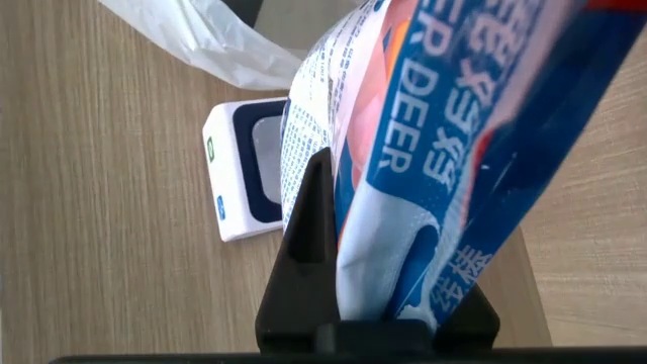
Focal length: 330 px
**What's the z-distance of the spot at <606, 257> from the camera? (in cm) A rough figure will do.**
Approx. 28 centimetres.

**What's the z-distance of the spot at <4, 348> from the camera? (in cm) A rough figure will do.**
Approx. 18 centimetres.

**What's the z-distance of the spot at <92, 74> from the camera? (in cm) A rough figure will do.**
Approx. 23 centimetres.

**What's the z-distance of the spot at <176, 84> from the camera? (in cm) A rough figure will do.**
Approx. 25 centimetres.

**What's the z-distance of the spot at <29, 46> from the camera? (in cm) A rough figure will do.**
Approx. 22 centimetres.

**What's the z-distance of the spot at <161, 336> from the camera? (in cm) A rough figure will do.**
Approx. 21 centimetres.

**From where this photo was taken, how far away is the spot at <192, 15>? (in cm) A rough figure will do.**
Approx. 22 centimetres.

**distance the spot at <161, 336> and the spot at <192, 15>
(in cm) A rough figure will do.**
Approx. 21 centimetres.

